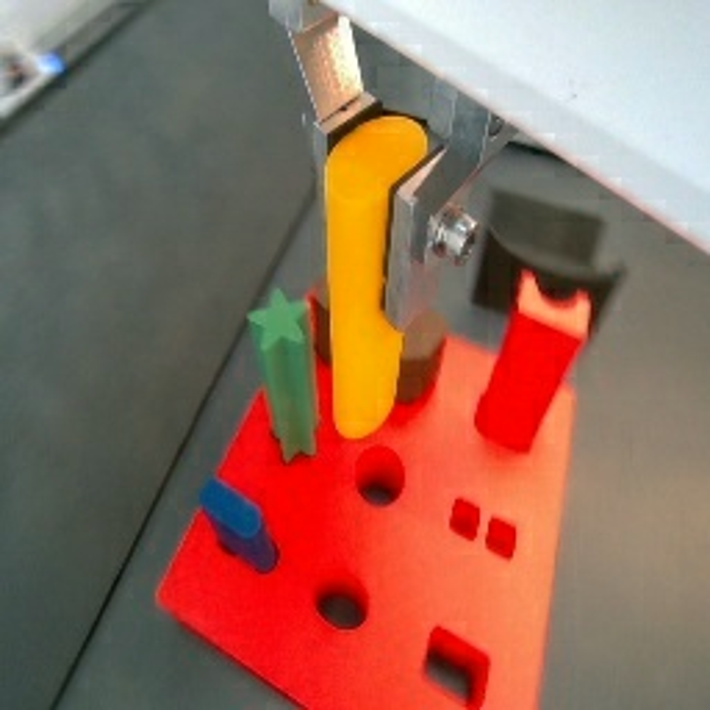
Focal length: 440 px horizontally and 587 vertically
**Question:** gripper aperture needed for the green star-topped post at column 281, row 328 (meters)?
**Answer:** 0.028 m

